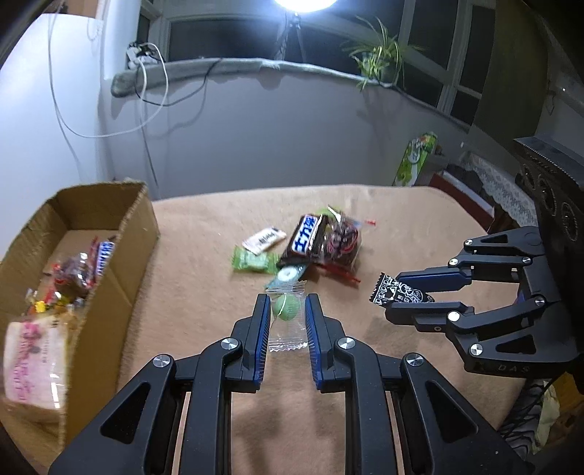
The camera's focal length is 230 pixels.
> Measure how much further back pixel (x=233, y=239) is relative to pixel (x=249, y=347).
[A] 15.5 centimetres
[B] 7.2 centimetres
[A] 15.5 centimetres
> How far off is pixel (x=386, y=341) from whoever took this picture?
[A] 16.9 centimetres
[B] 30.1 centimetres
[A] 16.9 centimetres
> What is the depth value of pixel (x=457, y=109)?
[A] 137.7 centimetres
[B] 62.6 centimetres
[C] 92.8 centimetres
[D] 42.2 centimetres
[A] 137.7 centimetres
